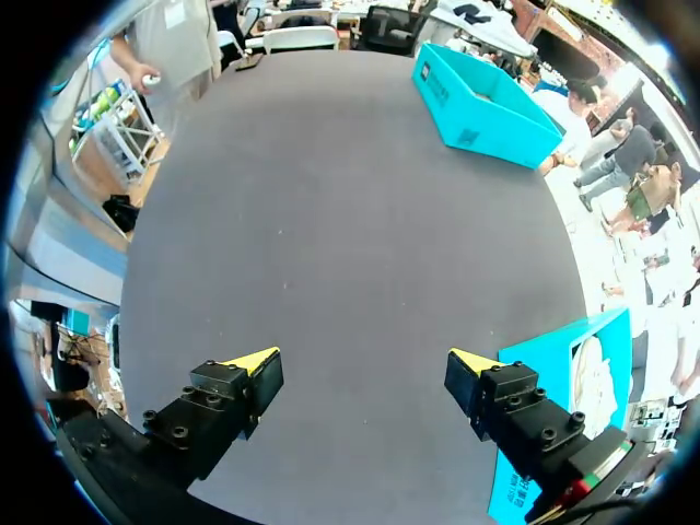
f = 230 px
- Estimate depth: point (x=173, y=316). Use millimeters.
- 250mm
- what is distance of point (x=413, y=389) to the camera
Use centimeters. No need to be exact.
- 27cm
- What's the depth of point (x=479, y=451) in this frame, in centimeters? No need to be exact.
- 24cm
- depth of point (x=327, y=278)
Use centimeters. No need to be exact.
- 30cm
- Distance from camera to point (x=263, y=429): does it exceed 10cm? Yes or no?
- yes
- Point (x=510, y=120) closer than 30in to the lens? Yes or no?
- yes
